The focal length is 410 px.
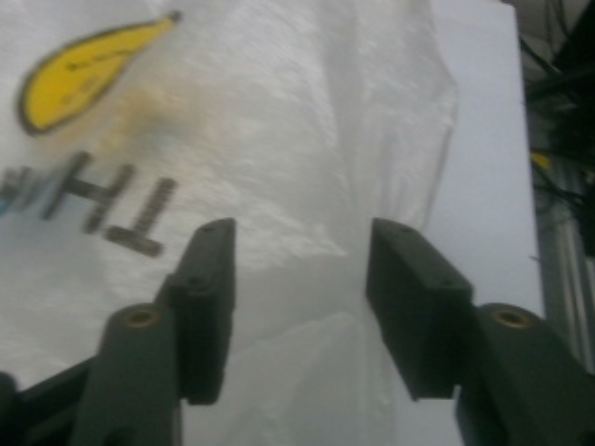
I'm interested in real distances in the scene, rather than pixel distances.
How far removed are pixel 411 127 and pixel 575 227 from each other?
1.12 meters

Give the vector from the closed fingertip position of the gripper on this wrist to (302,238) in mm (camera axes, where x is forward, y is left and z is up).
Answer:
(83, -2, -1)

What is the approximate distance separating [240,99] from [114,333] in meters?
0.20

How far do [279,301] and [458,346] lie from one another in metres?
0.11

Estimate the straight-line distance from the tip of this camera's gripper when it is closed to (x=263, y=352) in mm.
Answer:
75

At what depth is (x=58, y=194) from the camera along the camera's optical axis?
0.19m

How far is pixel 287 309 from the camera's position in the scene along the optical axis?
17.9 centimetres

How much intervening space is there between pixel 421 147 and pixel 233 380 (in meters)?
0.17

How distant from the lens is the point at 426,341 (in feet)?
0.25

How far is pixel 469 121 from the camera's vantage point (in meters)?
0.27

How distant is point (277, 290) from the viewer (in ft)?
0.60

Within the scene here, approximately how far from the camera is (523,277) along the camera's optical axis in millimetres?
210

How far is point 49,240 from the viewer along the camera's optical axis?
18.0 centimetres

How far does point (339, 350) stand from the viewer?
17.4 cm

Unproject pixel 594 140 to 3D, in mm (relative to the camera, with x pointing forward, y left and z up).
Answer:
(1213, -843, 236)

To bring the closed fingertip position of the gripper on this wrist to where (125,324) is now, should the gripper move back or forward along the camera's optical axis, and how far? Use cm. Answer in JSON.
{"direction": "back", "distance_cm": 4.7}

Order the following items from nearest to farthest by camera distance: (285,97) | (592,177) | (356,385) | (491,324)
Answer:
1. (491,324)
2. (356,385)
3. (285,97)
4. (592,177)

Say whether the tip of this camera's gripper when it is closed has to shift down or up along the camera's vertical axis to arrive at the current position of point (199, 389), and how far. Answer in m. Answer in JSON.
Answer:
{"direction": "down", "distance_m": 0.024}

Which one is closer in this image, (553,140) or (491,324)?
(491,324)

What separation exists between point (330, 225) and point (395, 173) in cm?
5.4

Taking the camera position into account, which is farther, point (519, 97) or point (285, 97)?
point (519, 97)

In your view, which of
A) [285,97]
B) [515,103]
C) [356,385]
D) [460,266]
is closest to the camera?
[356,385]

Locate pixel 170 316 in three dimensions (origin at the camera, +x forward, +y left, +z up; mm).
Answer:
(68, 22, -16)

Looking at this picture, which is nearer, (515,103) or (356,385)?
(356,385)

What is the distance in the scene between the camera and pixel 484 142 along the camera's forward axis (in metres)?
0.26

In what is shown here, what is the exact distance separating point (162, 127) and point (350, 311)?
14.1cm

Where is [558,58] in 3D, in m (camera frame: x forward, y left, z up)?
(1.247, -0.767, 0.486)
